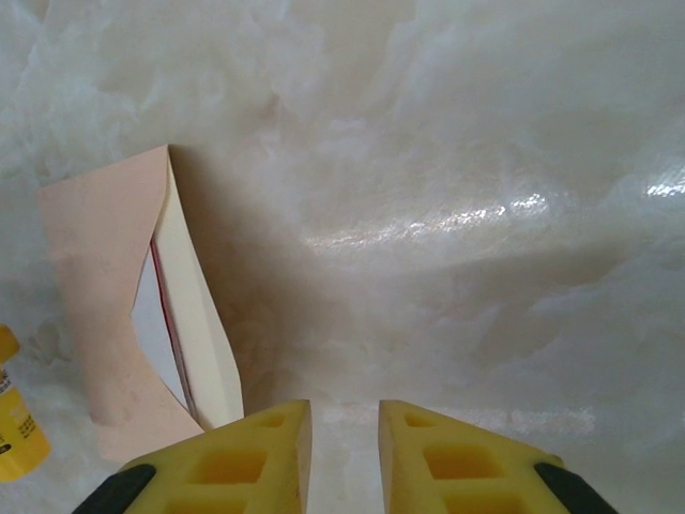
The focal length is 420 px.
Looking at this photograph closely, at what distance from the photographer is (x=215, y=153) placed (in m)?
0.169

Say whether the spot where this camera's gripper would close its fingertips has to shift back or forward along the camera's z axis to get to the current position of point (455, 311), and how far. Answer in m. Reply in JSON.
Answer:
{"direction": "forward", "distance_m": 0.042}

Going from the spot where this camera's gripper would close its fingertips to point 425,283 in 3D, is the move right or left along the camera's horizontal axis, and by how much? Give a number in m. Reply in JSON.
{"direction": "right", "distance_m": 0.027}

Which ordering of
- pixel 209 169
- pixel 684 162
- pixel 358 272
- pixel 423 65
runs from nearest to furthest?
pixel 684 162
pixel 423 65
pixel 358 272
pixel 209 169

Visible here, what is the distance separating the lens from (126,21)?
177mm

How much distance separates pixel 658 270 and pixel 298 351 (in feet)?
0.400

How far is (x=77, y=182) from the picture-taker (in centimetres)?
21.3

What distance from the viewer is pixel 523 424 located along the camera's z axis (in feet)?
0.435

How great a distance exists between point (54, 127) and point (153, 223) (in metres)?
0.085

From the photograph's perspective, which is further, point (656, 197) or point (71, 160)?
point (71, 160)

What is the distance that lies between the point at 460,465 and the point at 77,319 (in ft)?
0.778

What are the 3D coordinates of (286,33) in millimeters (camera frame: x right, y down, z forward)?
(-19, -79, 144)

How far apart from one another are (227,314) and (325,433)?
65 millimetres

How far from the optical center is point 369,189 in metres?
0.141

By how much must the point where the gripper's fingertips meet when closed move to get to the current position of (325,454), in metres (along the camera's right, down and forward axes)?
(-0.008, 0.044, 0.079)

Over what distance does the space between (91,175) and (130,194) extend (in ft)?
0.098

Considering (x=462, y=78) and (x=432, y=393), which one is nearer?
(x=462, y=78)

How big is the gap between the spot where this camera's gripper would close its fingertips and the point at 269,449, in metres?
0.028

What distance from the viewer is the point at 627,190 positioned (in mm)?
108

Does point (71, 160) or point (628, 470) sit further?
point (71, 160)

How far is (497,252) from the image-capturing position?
126mm

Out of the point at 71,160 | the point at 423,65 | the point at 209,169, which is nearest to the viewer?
the point at 423,65

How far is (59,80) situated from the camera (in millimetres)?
205

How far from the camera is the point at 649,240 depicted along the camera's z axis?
0.355 ft

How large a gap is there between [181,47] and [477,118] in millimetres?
121

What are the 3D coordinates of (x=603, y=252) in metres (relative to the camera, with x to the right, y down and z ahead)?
(0.071, -0.003, 0.113)

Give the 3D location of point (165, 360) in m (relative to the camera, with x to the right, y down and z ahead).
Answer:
(-0.087, 0.048, 0.205)
